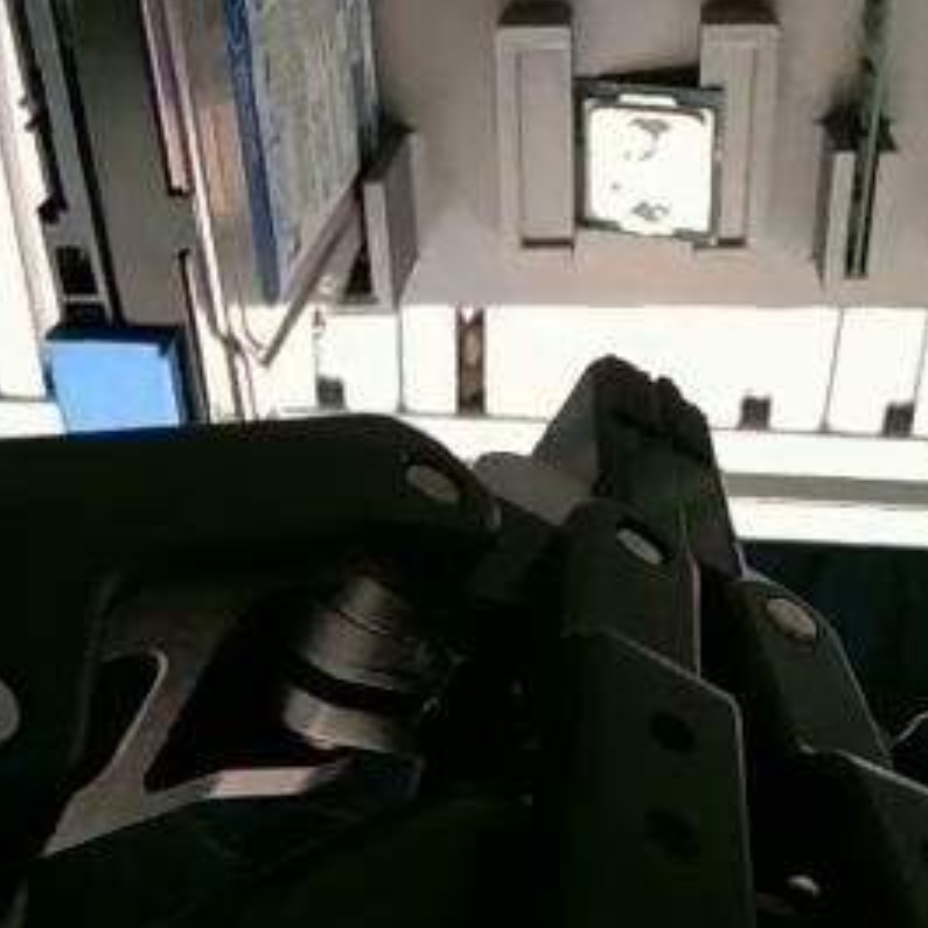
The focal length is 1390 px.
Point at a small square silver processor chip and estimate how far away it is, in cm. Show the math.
Pixel: (653, 141)
Edges: (646, 236), (651, 89)
Apparent size = sqrt((651 - 646)^2 + (236 - 89)^2) = 147 px
Physical size ≈ 3.5 cm
Distance = focal length * physical size / apparent size = 1390 * 3.5 / 147 = 33.1 cm
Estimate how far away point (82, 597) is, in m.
0.085
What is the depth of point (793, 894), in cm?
9.8
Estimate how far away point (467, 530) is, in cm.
11.4
